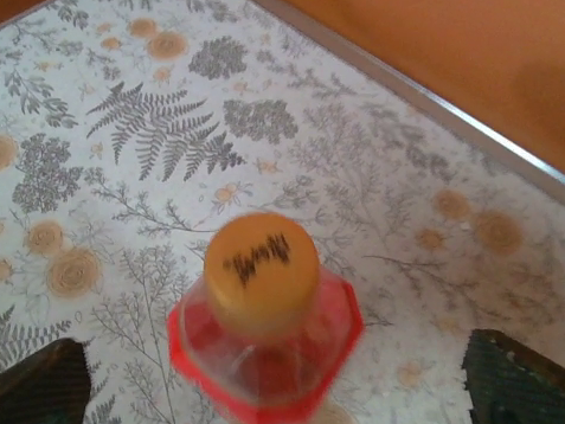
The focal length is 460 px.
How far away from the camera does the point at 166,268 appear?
34.7 centimetres

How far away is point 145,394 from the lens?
0.302 meters

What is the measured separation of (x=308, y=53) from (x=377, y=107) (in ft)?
0.309

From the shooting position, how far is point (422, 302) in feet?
1.110

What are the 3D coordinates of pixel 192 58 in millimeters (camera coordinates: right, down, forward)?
(-91, -155, 459)

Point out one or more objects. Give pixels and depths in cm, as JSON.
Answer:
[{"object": "red bottle", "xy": [267, 358], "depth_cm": 13.4}, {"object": "orange cap", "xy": [262, 259], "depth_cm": 11.2}]

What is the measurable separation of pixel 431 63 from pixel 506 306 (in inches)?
9.38

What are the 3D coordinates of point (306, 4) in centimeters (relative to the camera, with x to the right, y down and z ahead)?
(2.7, -23.4, 51.5)

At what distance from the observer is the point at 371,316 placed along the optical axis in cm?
33.2

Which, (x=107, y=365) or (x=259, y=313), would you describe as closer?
(x=259, y=313)

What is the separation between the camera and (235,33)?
47.8 cm

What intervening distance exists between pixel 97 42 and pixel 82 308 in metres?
0.288

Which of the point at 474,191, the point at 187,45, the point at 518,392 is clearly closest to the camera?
the point at 518,392

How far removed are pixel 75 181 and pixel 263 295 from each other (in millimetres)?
326

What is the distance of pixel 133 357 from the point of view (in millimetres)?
314

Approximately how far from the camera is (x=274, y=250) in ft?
0.370

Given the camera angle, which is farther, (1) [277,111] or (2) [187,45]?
(2) [187,45]

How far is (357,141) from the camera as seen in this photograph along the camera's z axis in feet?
1.348
